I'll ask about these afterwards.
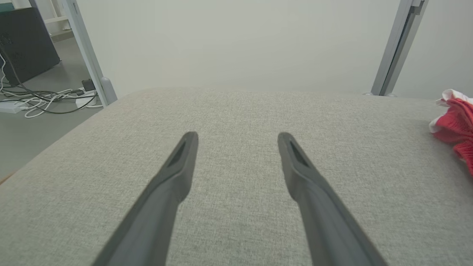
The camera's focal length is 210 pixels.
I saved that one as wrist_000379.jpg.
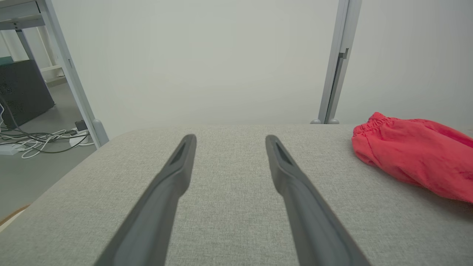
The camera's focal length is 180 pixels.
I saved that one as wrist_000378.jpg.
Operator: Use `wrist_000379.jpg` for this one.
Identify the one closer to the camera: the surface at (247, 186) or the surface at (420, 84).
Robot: the surface at (247, 186)
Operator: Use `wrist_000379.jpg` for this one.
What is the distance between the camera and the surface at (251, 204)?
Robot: 19.1cm
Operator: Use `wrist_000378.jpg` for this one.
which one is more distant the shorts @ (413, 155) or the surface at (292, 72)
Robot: the surface at (292, 72)
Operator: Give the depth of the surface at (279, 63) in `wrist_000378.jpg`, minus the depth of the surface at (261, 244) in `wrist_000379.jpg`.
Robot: 47.0cm
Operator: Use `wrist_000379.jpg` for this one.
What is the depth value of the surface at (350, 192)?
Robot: 19.2cm
